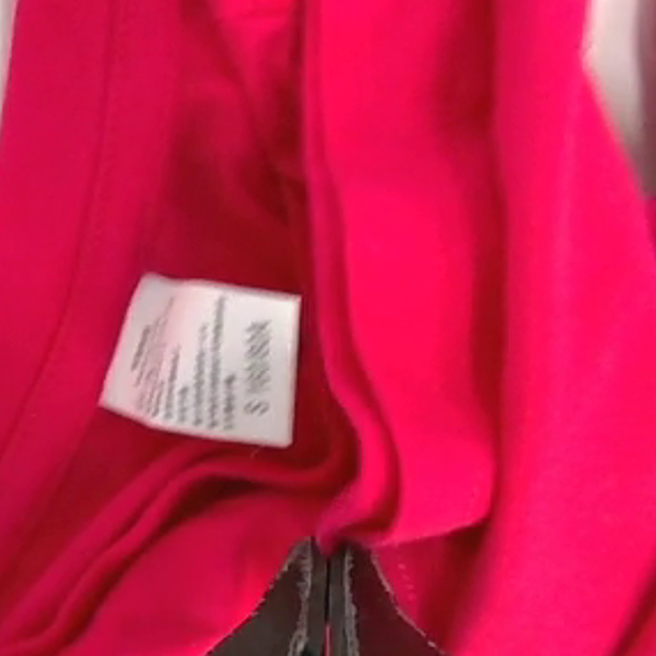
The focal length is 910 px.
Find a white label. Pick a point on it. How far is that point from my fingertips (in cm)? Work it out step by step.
Where the fingertips would meet: at (327, 561), depth ≈ 14.9 cm
White label: at (203, 360), depth ≈ 14.2 cm
Ahead = object depth - fingertip depth = 14.2 - 14.9 = -0.7 cm
Right of the fingertips ≈ -1.9 cm
Down from the fingertips ≈ -3.2 cm
Distance = √(ahead² + right² + down²) = √((-0.7)² + (-1.9)² + (-3.2)²) = 3.8 cm
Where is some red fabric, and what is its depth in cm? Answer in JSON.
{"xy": [380, 496], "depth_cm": 13.5}
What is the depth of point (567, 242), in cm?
13.8
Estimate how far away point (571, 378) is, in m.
0.138
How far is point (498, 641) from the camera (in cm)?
14.6
